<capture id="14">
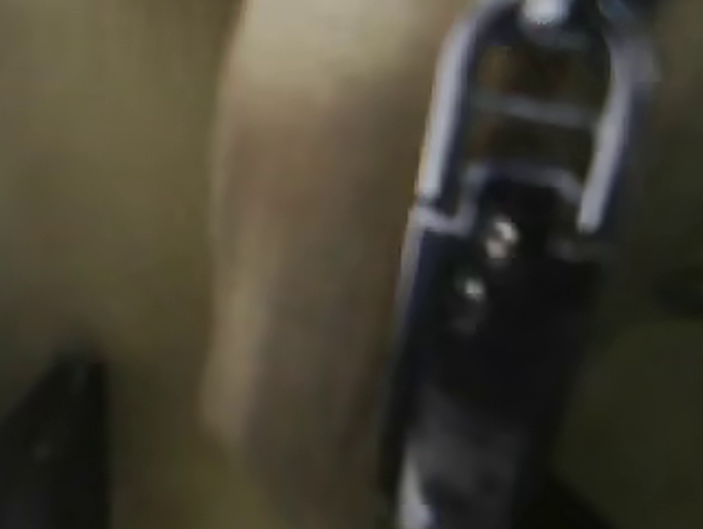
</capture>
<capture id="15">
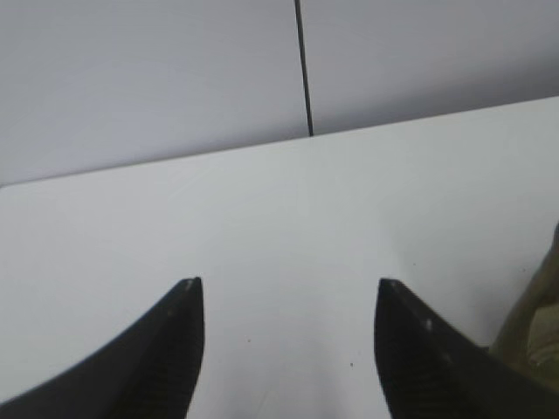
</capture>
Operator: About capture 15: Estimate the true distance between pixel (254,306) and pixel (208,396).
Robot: approx 6.9 cm
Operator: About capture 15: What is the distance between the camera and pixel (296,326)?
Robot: Looks like 31.1 cm.
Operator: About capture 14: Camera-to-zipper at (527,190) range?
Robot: Looks like 7.2 cm.
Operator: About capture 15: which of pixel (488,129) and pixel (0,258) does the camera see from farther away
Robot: Pixel (488,129) is farther.
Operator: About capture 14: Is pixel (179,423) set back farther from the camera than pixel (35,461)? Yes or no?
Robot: yes
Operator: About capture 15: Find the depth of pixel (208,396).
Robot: Maybe 28.4 cm.
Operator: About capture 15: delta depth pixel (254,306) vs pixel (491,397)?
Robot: It's 25.9 cm farther away.
